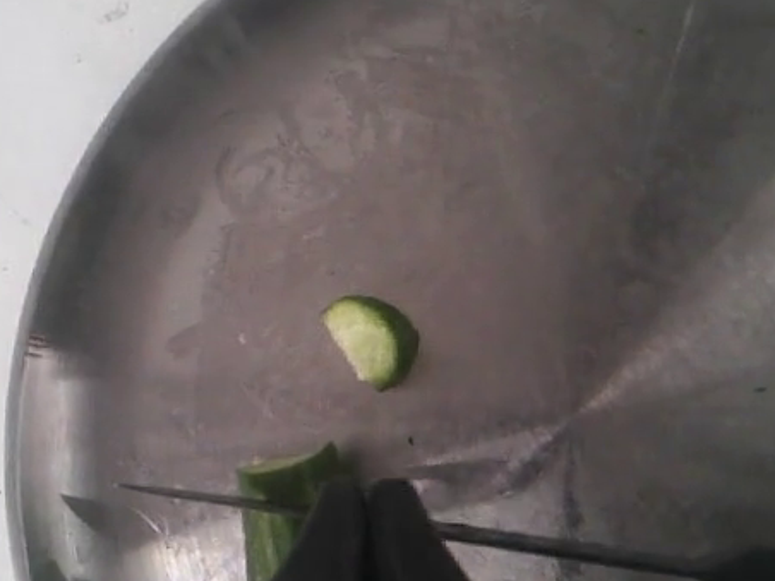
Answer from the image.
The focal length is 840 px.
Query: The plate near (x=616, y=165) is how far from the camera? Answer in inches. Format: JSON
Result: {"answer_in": 7.7}
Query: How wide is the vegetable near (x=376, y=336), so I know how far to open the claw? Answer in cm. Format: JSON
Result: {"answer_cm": 1.7}
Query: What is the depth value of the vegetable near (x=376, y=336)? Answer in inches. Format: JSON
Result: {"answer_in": 7.7}
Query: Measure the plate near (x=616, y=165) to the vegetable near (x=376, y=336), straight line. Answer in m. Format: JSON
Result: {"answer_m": 0.069}
